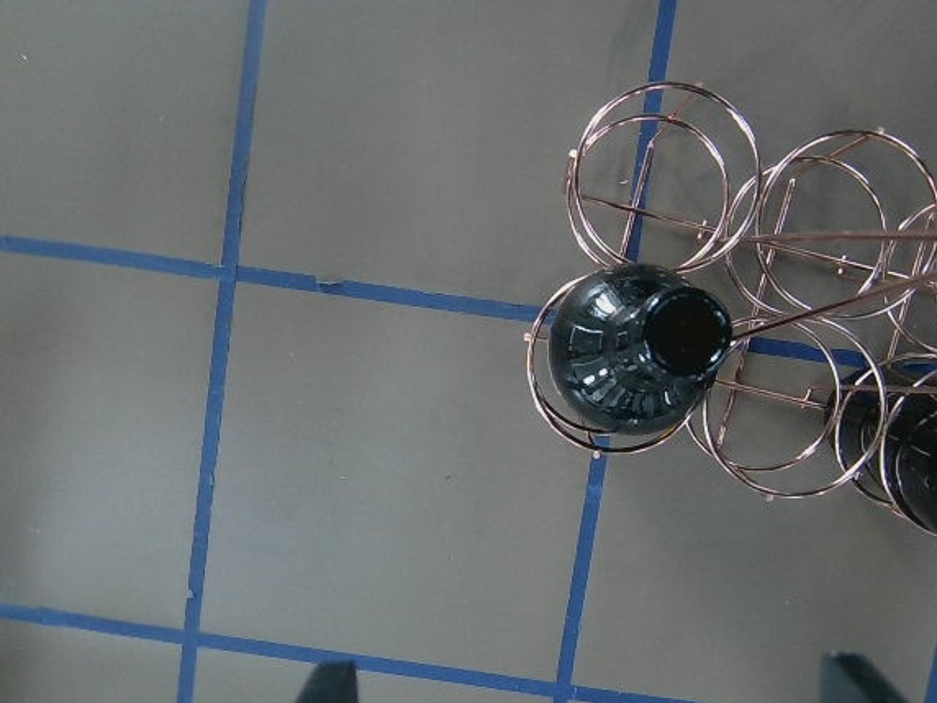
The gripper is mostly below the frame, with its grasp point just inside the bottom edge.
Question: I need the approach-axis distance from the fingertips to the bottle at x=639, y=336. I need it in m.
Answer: 0.063 m

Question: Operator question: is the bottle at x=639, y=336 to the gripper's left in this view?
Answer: Nope

